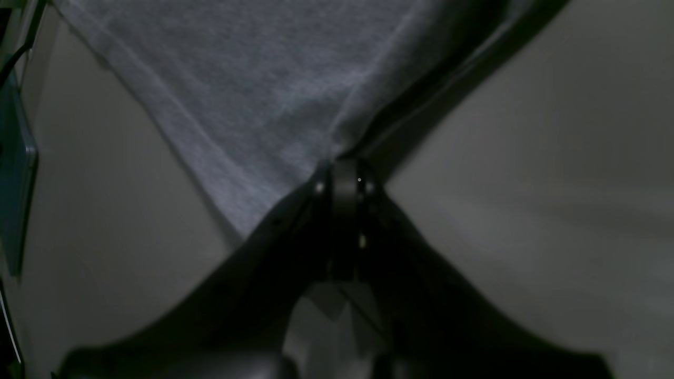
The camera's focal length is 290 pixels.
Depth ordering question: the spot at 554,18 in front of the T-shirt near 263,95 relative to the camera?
Yes.

